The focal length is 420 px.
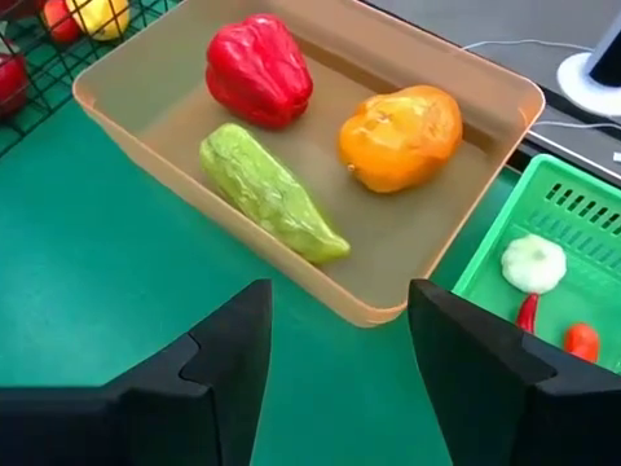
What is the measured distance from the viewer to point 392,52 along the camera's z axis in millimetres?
316

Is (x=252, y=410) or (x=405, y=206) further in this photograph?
(x=405, y=206)

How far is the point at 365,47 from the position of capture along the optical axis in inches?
12.99

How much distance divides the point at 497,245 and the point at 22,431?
0.932 feet

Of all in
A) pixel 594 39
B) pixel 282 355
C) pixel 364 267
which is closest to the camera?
pixel 282 355

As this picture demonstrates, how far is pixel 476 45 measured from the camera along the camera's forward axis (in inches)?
63.16

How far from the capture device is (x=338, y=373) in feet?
0.817

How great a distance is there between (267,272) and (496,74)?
19.8 cm

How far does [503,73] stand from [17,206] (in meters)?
0.351

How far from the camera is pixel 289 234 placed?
0.247 meters

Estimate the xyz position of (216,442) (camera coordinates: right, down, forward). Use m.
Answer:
(-0.014, 0.031, 0.062)

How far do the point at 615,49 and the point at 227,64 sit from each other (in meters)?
1.549

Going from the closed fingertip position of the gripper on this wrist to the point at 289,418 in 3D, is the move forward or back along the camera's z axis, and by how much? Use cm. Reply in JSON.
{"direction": "forward", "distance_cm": 12.9}

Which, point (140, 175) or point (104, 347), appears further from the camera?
point (140, 175)

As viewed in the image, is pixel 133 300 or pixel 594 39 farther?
pixel 594 39

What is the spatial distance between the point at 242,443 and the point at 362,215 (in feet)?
0.754

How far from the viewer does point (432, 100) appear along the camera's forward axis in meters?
0.268

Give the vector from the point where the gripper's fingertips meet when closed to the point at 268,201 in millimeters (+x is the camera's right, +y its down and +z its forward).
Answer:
(-36, -37, 142)

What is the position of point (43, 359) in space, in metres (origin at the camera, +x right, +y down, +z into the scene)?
(-0.163, 0.077, 0.256)

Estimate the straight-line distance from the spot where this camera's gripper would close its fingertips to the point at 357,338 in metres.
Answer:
0.157

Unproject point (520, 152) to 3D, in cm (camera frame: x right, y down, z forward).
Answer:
(15.1, -5.8, 30.1)

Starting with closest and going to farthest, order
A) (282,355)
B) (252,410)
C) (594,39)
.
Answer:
(252,410) → (282,355) → (594,39)

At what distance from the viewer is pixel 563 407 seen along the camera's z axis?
55 mm

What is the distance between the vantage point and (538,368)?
64 mm

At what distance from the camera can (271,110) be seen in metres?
0.305

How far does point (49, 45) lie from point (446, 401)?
17.66 inches

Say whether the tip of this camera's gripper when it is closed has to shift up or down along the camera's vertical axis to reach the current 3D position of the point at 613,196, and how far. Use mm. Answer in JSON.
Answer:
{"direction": "up", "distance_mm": 39}
